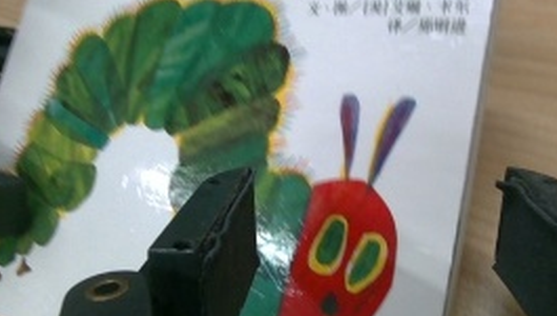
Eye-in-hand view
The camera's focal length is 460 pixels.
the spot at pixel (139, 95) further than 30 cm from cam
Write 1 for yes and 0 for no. 0
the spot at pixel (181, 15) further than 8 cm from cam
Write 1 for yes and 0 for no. 1
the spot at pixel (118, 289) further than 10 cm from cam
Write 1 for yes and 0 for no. 0
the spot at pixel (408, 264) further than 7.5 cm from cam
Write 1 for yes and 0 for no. 1
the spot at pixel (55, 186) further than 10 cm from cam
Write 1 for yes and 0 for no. 1
